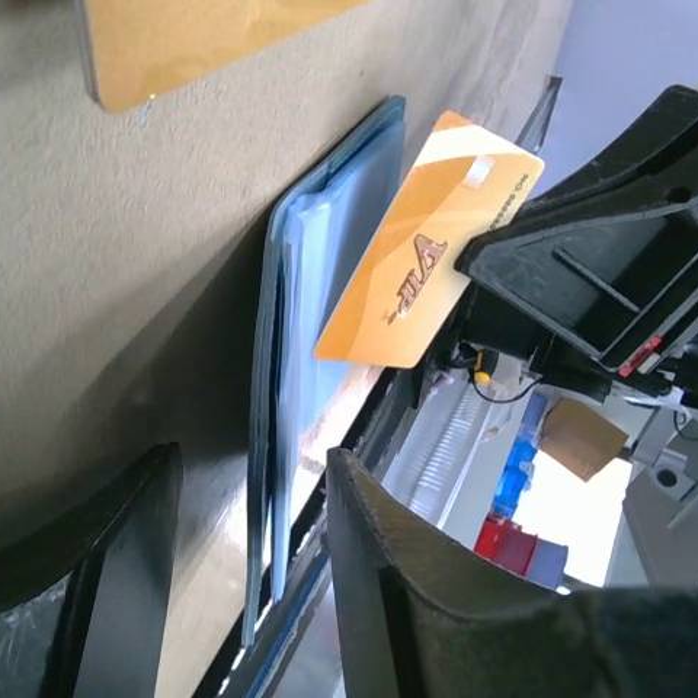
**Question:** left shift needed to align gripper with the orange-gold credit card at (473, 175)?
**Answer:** no

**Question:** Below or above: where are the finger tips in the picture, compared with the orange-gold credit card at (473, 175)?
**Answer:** below

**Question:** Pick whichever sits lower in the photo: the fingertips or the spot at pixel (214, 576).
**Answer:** the spot at pixel (214, 576)

